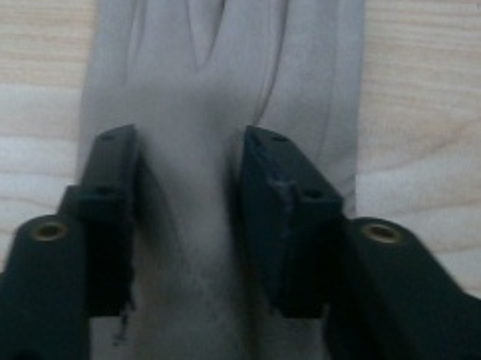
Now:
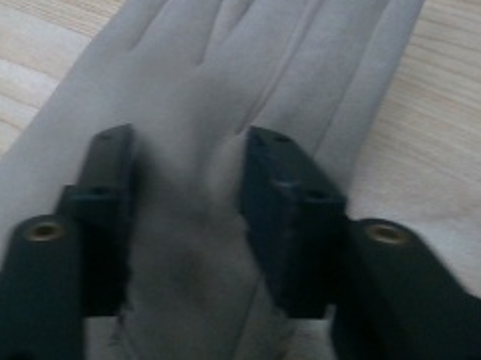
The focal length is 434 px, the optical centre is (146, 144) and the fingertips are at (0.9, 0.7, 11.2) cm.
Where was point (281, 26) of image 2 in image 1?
[259, 21]
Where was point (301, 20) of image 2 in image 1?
[272, 13]
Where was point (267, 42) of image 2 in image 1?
[253, 37]
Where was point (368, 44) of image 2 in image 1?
[338, 22]
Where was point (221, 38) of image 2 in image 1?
[207, 43]
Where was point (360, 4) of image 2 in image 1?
out of view
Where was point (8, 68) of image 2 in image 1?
out of view
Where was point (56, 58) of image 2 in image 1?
[36, 117]
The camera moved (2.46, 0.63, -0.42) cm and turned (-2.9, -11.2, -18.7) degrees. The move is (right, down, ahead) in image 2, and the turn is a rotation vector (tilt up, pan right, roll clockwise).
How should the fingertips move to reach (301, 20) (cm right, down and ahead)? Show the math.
In image 1: (272, 13)
Lens distortion: small
Without the rotation = (272, 13) rotated by (2.9, 11.2, 18.7) degrees = (417, 43)
Shift in x = 417 - 301 = 116 px
Pixels from centre = 417 - 146 = 271 px
Depth = (focal length × move right - pixels from centre × move ahead) / shift = (434 × 2.46 - 271 × (-0.42)) / 116 = (1067.64 - (-113.82)) / 116 = 1181.46 / 116 = 10.2 cm
Right of the camera = (x - centre x) × depth / focal length = (301 - 146) × 10.2 / 434 = 3.6 cm
Down from the camera = (y - centre y) × depth / focal length = (20 - 144) × 10.2 / 434 = -2.9 cm
Offset = (right, down, depth) - fingertips = (3.6, -2.9, 10.2) - (0.9, 0.7, 11.2) = (2.7, -3.6, -1.0) cm
Between the fingers? no
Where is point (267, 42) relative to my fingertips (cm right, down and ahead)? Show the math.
In image 1: (253, 37)
Lens distortion: small
Without the rotation = (253, 37) rotated by (2.9, 11.2, 18.7) degrees = (386, 63)
Shift in x = 386 - 267 = 119 px
Pixels from centre = 386 - 146 = 240 px
Depth = (focal length × move right - pixels from centre × move ahead) / shift = (434 × 2.46 - 240 × (-0.42)) / 119 = (1067.64 - (-100.8)) / 119 = 1168.44 / 119 = 9.8 cm
Right of the camera = (x - centre x) × depth / focal length = (267 - 146) × 9.8 / 434 = 2.7 cm
Down from the camera = (y - centre y) × depth / focal length = (42 - 144) × 9.8 / 434 = -2.3 cm
Offset = (right, down, depth) - fingertips = (2.7, -2.3, 9.8) - (0.9, 0.7, 11.2) = (1.8, -3.0, -1.4) cm
Between the fingers? no
